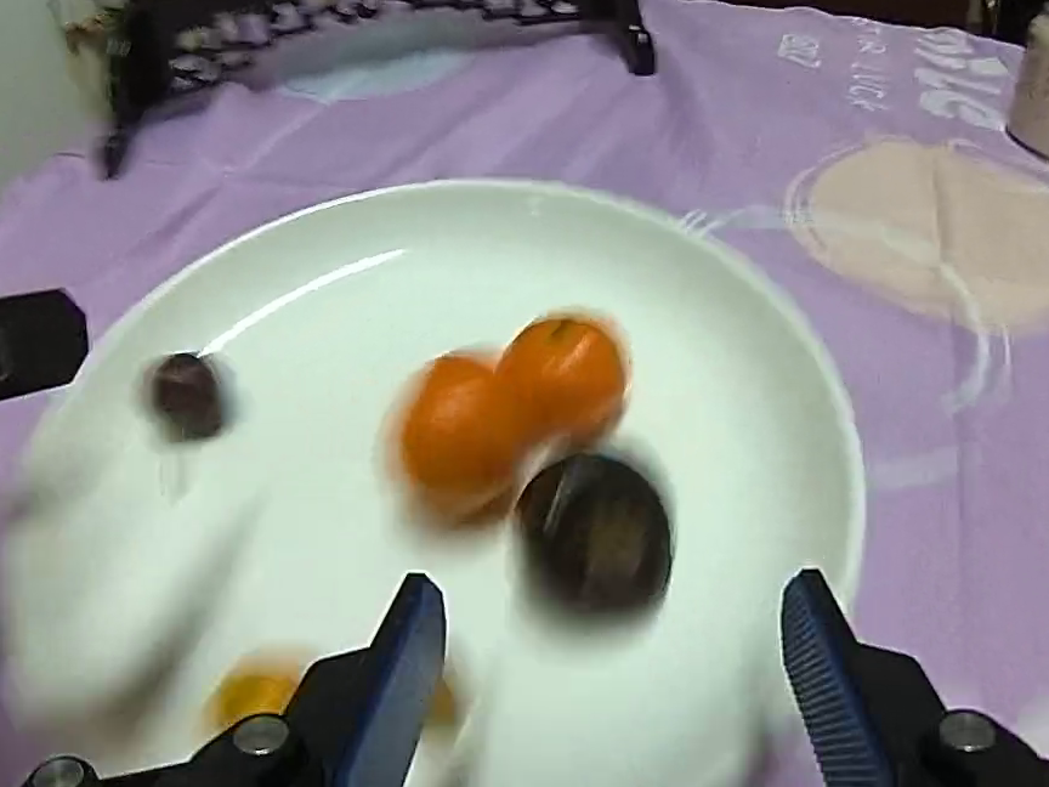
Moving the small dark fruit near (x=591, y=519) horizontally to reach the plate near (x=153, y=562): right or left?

left

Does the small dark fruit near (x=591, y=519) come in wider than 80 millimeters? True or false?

false

